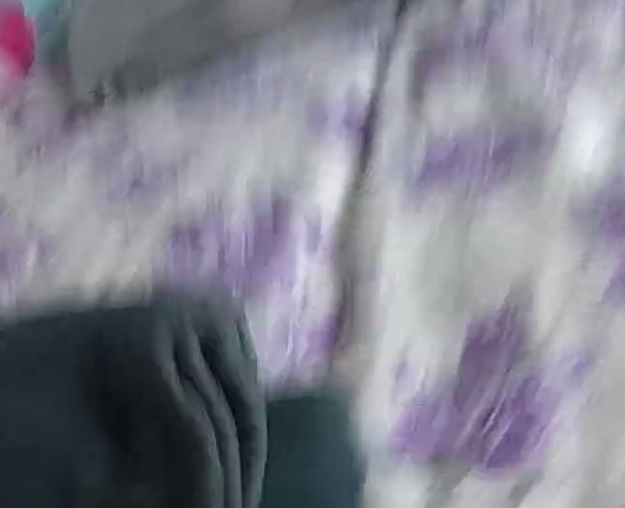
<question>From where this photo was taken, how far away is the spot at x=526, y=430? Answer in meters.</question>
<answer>0.131 m</answer>
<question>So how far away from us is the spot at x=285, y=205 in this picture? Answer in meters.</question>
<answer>0.229 m</answer>
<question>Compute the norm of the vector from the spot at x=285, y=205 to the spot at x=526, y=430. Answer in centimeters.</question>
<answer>12.9 cm</answer>
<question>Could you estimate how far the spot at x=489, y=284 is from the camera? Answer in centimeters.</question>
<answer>16.7 cm</answer>
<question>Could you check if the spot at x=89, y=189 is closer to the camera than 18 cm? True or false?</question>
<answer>False</answer>
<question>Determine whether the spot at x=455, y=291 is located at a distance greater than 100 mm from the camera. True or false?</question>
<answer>True</answer>
